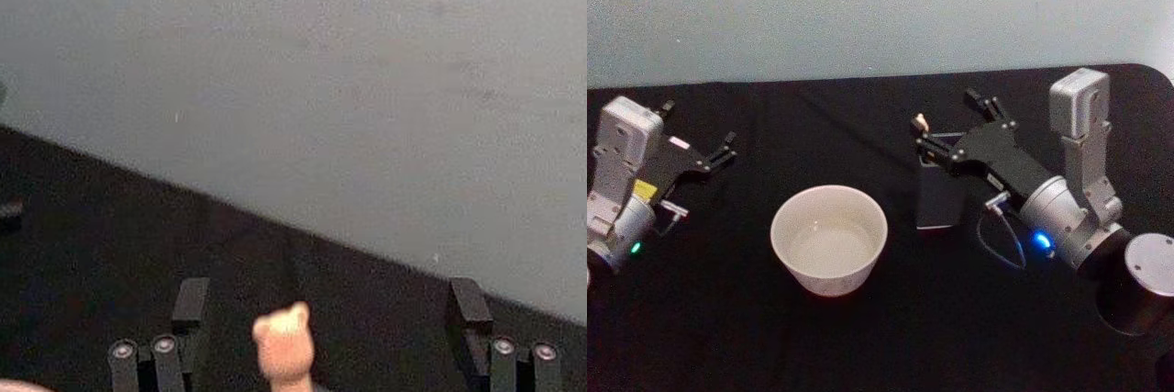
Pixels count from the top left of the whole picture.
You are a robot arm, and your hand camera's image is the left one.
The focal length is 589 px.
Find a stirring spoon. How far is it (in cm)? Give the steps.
Position in the image: (283, 355)
Edge pixels: (259, 366), (314, 358)
Span in pixels = √((314 - 259)² + (366 - 358)²) = 56 px
Physical span ≈ 1.8 cm
Distance = focal length · physical span / span in pixels = 589 · 1.8 / 56 = 18.9 cm
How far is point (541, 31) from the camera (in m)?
0.402
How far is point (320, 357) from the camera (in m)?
0.395
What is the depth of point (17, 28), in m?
0.721
